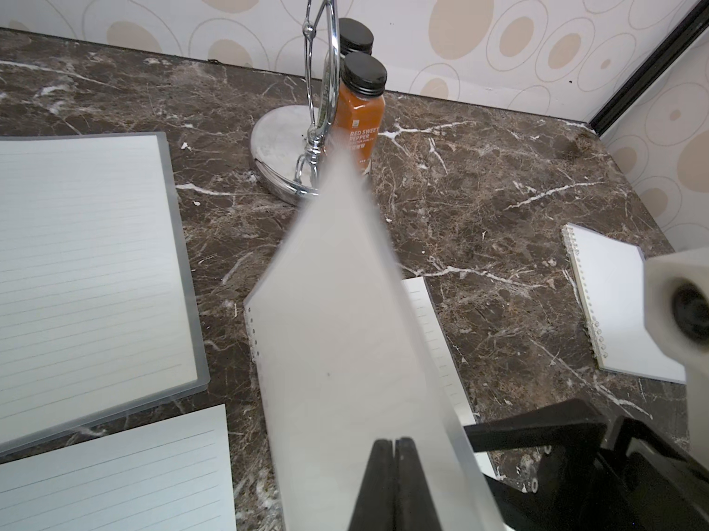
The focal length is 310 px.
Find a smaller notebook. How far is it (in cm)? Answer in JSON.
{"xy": [607, 261], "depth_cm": 47.5}
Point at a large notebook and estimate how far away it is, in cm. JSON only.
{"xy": [75, 334], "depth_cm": 23.7}
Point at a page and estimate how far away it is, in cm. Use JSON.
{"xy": [131, 493], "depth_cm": 20.9}
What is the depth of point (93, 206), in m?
0.282
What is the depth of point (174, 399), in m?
0.241
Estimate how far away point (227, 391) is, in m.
0.254
